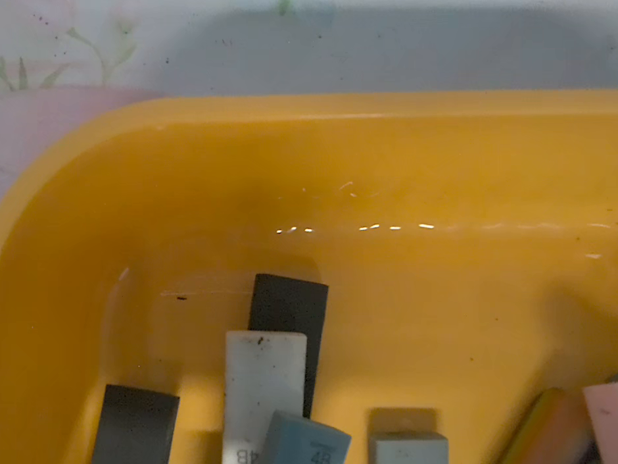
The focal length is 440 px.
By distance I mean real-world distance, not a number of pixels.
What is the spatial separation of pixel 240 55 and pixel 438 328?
119 millimetres

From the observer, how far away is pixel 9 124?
15.5 cm

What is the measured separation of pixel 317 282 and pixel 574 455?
3.81 inches

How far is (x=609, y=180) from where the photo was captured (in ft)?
0.489

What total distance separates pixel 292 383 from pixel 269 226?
0.053 meters

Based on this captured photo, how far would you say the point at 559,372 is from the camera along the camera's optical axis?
0.170m

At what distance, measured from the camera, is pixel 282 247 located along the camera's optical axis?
15.9 cm

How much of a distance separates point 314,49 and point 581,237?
116 millimetres

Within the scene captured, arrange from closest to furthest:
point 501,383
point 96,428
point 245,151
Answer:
point 245,151, point 96,428, point 501,383

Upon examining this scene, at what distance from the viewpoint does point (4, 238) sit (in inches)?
3.47

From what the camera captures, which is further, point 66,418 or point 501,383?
point 501,383

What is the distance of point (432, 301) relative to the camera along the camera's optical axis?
6.48 inches

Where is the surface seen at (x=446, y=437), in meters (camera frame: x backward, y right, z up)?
(-0.159, 0.048, -0.069)

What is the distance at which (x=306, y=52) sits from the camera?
0.178m

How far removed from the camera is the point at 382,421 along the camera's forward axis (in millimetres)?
155

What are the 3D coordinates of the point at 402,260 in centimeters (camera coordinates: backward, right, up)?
(-16.5, 3.2, -1.1)

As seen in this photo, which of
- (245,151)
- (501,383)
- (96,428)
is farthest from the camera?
(501,383)

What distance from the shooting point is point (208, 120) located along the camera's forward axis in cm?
10.3

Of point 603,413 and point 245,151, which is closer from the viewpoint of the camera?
point 245,151

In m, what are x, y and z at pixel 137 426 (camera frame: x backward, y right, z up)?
(-0.131, -0.056, -0.059)

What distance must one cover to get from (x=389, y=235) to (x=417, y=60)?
6.5cm

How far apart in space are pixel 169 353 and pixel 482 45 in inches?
6.27
